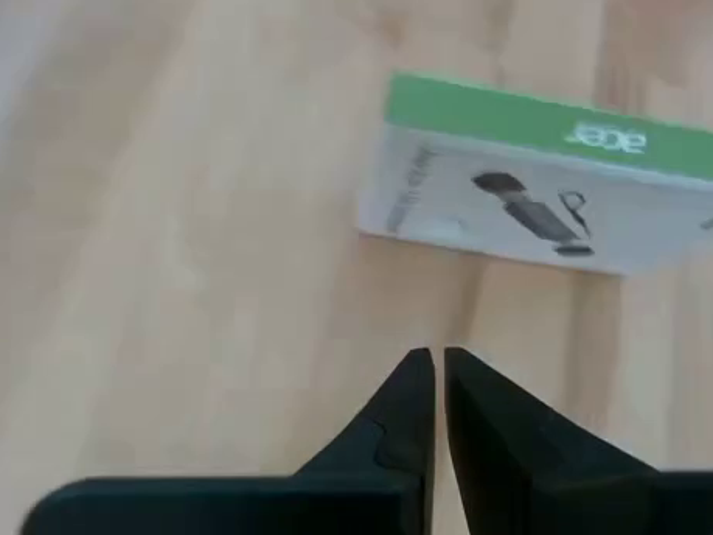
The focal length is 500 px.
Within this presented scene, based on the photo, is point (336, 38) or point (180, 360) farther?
point (336, 38)

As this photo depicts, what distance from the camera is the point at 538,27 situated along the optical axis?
243 millimetres

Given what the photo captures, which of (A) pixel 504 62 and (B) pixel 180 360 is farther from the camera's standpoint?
(A) pixel 504 62

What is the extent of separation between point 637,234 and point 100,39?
226 mm

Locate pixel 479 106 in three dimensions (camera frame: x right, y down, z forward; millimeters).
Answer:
(32, -42, 130)

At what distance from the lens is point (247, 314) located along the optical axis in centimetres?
18.9

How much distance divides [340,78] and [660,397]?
18.9 cm

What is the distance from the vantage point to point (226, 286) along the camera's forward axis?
0.192m

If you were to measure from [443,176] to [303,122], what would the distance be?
3.53 inches

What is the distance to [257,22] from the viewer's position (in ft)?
0.751

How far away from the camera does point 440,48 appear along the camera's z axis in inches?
9.21

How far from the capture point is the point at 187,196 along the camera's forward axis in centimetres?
20.1

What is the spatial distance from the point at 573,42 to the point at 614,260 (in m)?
0.121

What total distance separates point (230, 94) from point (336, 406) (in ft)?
0.446

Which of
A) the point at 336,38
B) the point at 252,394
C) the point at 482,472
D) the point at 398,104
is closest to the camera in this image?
the point at 482,472

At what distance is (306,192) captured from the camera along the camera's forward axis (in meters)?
0.206

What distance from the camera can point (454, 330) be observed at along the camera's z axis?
19.4cm

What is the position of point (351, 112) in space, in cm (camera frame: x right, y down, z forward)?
(-0.2, -6.7, 21.9)

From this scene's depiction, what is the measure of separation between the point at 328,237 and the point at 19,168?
12.0cm

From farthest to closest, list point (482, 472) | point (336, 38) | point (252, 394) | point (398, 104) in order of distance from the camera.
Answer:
point (336, 38), point (252, 394), point (398, 104), point (482, 472)

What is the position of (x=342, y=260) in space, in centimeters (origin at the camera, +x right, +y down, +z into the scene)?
(-0.5, -0.3, 19.8)

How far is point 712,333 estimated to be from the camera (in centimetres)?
20.2
